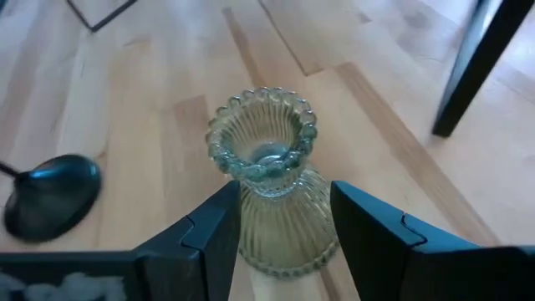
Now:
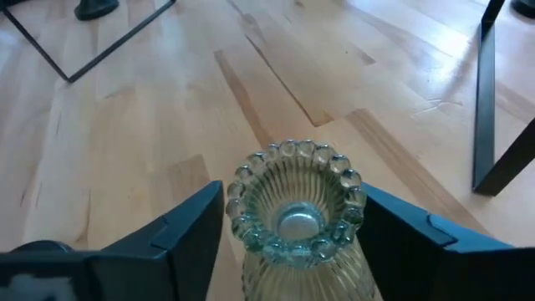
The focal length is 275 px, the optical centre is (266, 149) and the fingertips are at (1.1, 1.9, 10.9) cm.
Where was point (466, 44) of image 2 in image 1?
[464, 8]
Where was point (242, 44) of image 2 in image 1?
[249, 2]
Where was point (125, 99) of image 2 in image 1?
[141, 48]
